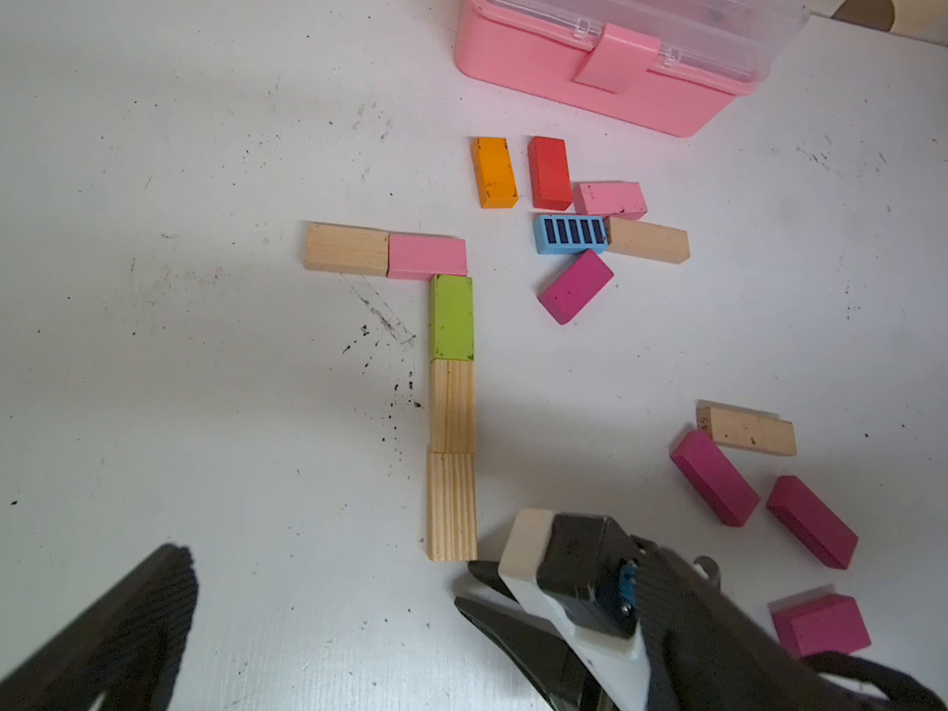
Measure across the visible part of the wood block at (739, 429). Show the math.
True span: about 7.9 cm
Opposite edges: (697, 421), (795, 440)
Span in pixels = sqrt((795 - 697)^2 + (440 - 421)^2) = 100 px
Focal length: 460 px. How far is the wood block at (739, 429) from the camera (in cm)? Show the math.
Distance = focal length * true span / span in pixels = 460 * 7.9 / 100 = 36.3 cm
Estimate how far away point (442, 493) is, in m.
0.292
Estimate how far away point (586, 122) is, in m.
0.432
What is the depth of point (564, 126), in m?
0.425
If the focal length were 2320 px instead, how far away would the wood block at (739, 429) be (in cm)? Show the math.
Distance = focal length * true span / span in pixels = 2320 * 7.9 / 100 = 183.3 cm
